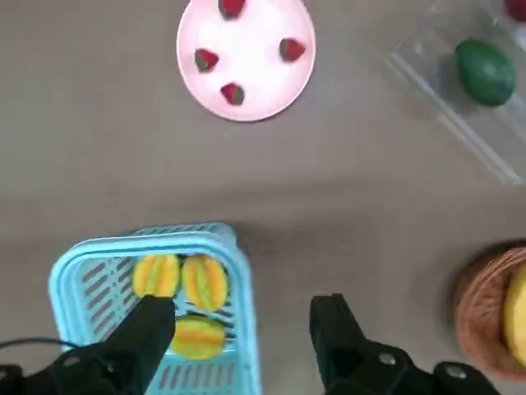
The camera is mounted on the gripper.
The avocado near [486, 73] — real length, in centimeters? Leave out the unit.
9.4
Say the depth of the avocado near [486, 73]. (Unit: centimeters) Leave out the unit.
40.2
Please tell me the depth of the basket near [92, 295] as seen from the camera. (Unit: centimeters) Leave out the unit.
41.5
